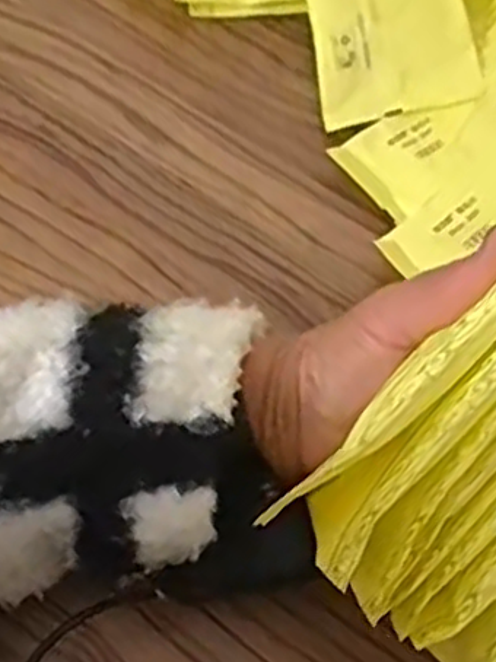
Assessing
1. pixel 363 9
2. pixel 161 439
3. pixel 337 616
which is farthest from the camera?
pixel 363 9

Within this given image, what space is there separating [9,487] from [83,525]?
2.9 centimetres

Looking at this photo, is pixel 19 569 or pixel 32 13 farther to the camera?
pixel 32 13

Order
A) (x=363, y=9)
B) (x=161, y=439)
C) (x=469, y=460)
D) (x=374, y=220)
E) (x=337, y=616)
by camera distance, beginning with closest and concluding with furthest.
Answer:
(x=469, y=460) → (x=161, y=439) → (x=337, y=616) → (x=374, y=220) → (x=363, y=9)

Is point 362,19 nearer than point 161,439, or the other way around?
point 161,439

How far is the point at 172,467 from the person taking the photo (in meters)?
0.31

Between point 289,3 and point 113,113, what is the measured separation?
0.389ft

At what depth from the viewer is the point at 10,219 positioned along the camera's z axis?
48.7 centimetres

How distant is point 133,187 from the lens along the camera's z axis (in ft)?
1.62

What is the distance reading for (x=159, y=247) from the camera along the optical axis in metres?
0.48

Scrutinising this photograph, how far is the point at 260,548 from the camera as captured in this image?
0.32 metres

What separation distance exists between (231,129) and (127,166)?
6.0cm

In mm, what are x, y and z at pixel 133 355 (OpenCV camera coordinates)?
(-40, 9, 324)

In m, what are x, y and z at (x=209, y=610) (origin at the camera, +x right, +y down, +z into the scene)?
(-0.017, 0.122, 0.381)

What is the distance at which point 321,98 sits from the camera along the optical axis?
0.50 metres

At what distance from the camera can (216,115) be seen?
0.52 metres

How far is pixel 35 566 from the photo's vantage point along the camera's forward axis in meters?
0.34

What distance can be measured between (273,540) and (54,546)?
0.265ft

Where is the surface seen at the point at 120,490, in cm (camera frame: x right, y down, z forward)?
(-4.4, 5.5, 30.9)

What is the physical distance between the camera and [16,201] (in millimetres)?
491

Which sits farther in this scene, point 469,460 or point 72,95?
point 72,95

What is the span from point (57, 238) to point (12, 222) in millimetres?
26

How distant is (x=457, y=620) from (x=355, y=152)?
11.67 inches
